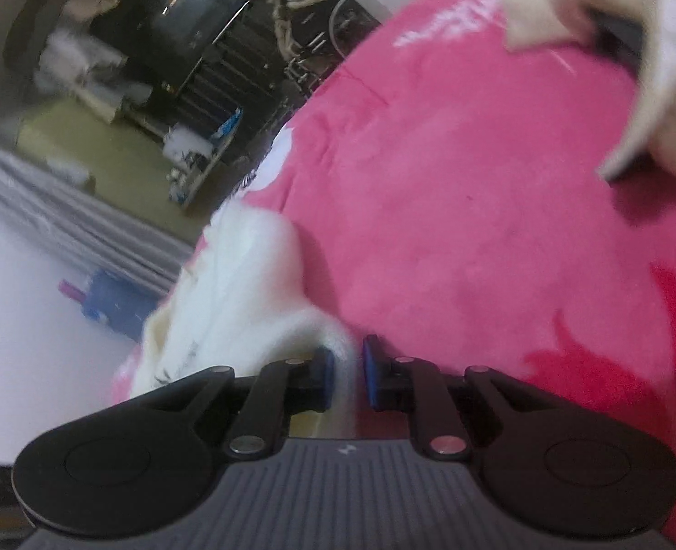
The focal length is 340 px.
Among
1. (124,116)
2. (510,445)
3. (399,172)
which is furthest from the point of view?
(124,116)

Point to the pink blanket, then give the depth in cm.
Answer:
[478, 190], 14.0 cm

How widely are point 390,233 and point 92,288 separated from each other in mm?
1644

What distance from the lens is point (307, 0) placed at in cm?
118.3

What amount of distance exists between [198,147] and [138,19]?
1.696m

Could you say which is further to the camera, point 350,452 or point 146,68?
point 146,68

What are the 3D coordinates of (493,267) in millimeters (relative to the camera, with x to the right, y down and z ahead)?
(58, -3, 117)

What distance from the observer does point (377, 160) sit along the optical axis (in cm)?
21.7

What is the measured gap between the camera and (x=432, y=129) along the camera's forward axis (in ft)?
0.618

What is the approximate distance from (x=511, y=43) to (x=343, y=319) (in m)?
0.197

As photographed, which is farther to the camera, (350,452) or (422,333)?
(422,333)

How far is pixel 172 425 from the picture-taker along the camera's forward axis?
0.059m

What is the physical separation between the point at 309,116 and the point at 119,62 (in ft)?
8.084

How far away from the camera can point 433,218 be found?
6.07 inches

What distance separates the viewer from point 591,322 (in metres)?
0.080

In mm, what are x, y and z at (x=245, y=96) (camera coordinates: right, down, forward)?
(-804, -1528, 2568)

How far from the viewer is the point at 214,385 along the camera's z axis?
0.078m

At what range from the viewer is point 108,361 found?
134.2 cm
